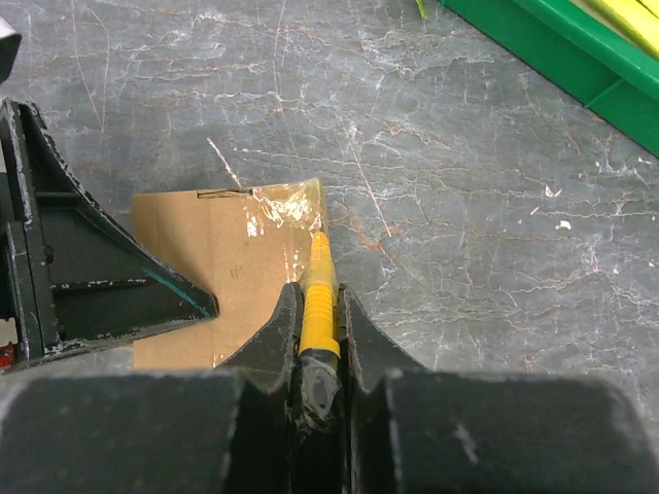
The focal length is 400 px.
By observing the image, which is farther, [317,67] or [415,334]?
[317,67]

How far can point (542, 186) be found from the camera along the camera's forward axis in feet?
0.920

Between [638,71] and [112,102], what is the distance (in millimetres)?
334

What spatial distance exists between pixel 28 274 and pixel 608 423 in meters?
0.164

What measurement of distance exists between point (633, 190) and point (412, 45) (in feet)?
0.618

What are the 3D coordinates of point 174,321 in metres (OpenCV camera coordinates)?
(-0.072, 0.035, 0.188)

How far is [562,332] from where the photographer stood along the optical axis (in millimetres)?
267

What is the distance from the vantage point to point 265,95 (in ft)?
0.939

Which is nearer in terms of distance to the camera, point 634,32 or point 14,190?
point 14,190

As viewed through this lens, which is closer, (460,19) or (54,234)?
(54,234)

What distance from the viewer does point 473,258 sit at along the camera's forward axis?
0.895ft

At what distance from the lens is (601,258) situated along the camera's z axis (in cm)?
27.4

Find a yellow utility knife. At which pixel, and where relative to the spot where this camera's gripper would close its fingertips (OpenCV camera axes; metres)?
[320,293], offset (0.000, -0.004, -0.025)

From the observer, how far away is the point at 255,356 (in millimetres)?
85

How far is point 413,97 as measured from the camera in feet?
0.944

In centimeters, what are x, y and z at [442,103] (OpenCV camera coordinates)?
(8.2, -10.3, 28.7)

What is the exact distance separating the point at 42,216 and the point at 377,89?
22.2 centimetres

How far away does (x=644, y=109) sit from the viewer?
25.4 cm
